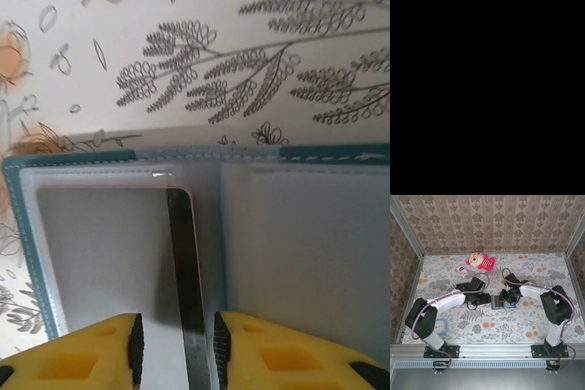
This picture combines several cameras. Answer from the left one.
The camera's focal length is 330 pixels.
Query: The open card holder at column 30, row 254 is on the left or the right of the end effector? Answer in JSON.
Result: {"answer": "left"}
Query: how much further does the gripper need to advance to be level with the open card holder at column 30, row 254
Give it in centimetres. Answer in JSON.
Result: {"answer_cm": 3.4}
